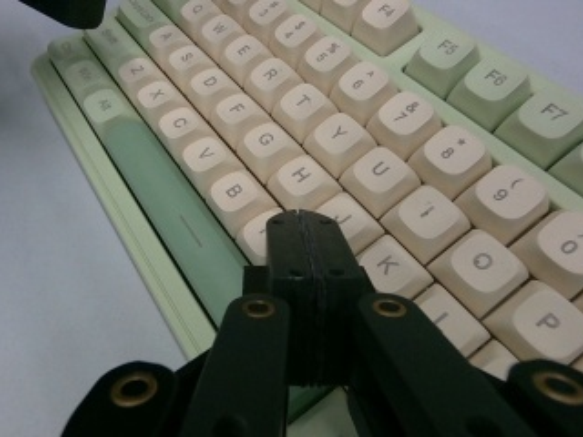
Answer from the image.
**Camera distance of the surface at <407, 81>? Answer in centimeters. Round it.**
Looks like 14 cm.

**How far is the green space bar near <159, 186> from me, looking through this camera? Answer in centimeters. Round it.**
Roughly 13 cm.

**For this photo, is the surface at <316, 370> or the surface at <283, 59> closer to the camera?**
The surface at <316, 370> is nearer the lens.

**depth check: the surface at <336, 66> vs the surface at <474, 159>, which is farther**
That would be the surface at <336, 66>.

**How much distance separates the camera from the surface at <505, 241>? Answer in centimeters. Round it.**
Approximately 11 cm.

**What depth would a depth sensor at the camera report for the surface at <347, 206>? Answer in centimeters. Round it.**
Its depth is about 12 cm.

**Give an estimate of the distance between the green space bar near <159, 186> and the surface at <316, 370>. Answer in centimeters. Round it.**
Somewhere around 8 cm.

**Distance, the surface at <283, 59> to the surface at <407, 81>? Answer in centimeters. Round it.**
~5 cm

